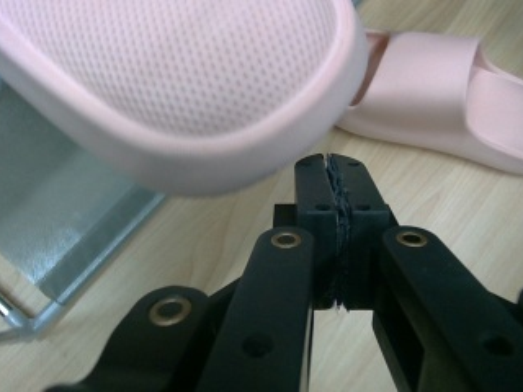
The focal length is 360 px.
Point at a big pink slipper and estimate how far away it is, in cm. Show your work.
Position in the image: (438, 102)
Opposite edges: (450, 152), (478, 41)
Size in pixels = sqrt((478 - 450)^2 + (152 - 41)^2) = 114 px
True size ≈ 9.5 cm
Depth = focal length * true size / size in pixels = 360 * 9.5 / 114 = 30.0 cm
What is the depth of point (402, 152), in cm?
34.1
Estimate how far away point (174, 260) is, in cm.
30.1
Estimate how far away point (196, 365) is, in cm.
5.6
